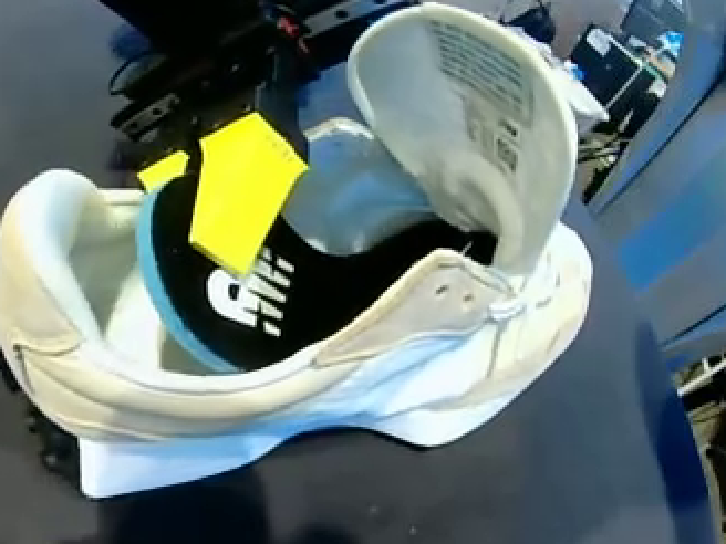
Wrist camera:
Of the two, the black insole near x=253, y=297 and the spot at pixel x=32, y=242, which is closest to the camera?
The closer one is the spot at pixel x=32, y=242.

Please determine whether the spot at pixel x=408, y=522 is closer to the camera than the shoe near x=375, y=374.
No.

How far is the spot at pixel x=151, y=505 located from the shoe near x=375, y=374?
Best guess: 0.111 meters.

